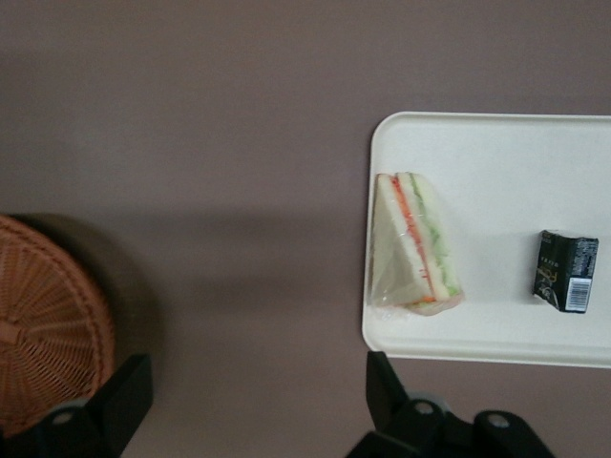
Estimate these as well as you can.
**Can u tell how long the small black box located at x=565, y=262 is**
0.070 m

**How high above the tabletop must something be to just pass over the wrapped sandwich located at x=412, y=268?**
0.110 m

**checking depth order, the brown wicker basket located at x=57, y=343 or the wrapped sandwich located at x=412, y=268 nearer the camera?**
the wrapped sandwich

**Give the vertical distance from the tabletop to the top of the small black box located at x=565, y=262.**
0.061 m

